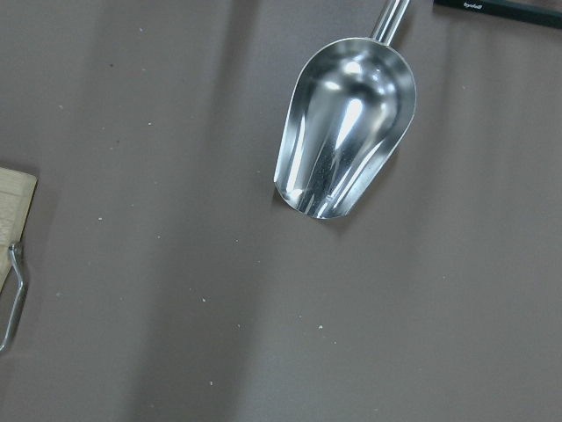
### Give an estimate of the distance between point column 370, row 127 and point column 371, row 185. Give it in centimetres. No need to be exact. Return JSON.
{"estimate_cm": 5}

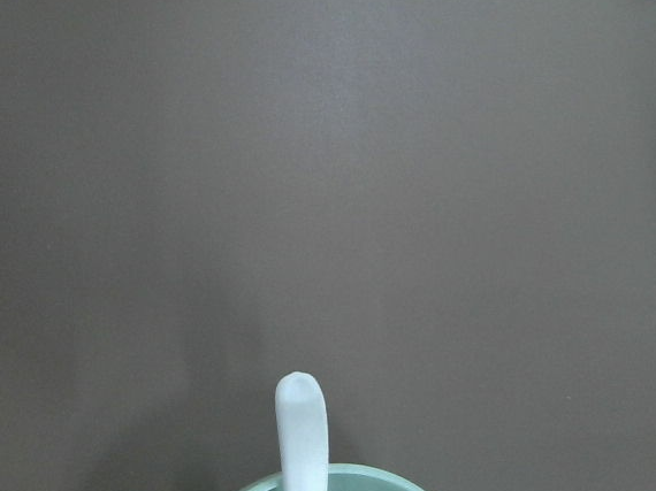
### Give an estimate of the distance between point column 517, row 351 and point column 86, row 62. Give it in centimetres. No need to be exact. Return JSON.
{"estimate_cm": 26}

